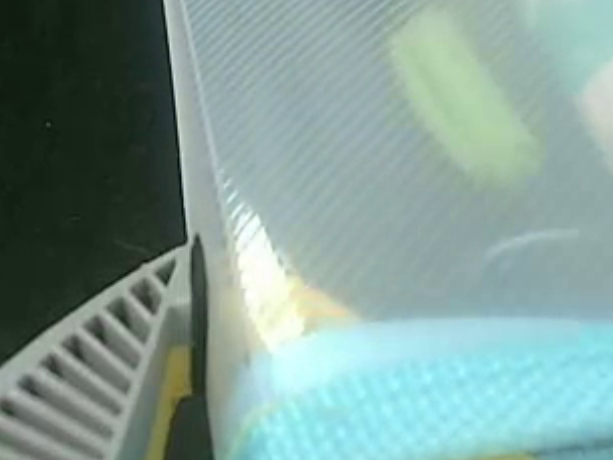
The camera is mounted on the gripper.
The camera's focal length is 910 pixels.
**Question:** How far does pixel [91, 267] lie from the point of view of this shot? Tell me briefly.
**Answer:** It's 22.2 cm away.

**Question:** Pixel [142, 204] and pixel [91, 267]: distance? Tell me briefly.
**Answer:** Straight line: 1.9 cm.

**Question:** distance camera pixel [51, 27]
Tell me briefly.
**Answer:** It's roughly 23.4 cm from the lens.

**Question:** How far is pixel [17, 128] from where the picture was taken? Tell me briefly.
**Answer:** Pixel [17, 128] sits about 22.8 cm away.

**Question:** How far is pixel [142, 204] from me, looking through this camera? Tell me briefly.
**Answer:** 22.6 cm or so.

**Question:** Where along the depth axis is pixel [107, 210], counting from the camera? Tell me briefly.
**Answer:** The camera is 22.6 cm from pixel [107, 210].

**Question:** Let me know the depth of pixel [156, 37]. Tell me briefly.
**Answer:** About 23.5 cm.

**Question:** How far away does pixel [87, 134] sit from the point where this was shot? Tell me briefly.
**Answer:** Around 22.9 cm.

